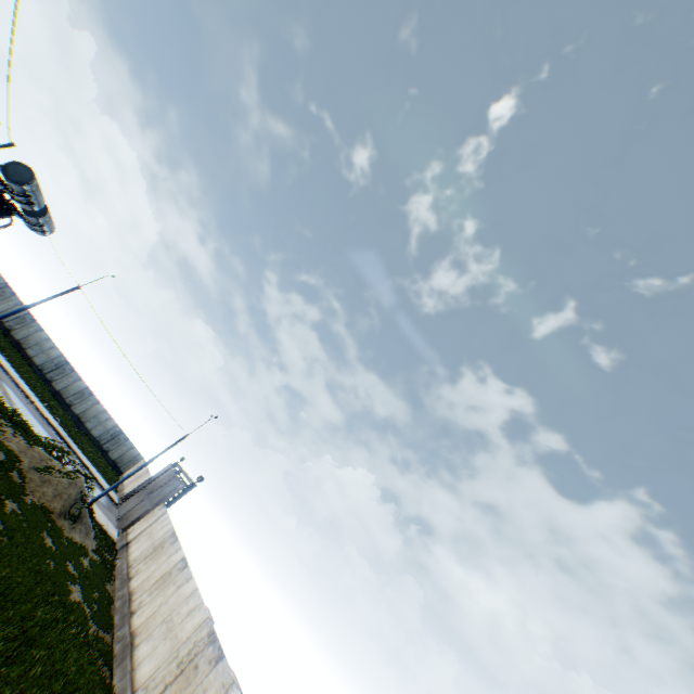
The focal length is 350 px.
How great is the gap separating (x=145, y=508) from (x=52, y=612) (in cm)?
1825

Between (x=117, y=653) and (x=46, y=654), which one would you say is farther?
(x=117, y=653)

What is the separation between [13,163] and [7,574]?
1334 cm

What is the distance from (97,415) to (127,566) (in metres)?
30.6

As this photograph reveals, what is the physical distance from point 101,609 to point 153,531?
7.92 m

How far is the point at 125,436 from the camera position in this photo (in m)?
46.0

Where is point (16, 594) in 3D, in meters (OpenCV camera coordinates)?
(-10.68, 8.02, 11.23)

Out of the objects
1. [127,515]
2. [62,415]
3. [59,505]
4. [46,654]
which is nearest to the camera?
[46,654]

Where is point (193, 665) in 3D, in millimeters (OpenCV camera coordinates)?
(-5248, 10884, 11867)

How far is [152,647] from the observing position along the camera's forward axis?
13.6 metres

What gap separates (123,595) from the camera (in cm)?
1817

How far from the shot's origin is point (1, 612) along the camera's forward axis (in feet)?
33.4

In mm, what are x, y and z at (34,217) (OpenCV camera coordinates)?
(-11551, -4785, 12812)

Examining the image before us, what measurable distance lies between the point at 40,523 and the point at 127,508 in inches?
687

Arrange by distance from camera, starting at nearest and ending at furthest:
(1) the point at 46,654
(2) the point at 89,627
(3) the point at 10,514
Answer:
(1) the point at 46,654 < (2) the point at 89,627 < (3) the point at 10,514

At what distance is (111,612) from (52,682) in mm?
7697

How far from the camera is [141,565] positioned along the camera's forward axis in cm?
2022

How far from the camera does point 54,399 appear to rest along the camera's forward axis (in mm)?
39844

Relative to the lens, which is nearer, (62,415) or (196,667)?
(196,667)

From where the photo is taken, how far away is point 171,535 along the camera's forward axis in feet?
71.4

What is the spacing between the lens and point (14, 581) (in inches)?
461

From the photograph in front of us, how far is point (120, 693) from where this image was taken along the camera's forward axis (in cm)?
1234
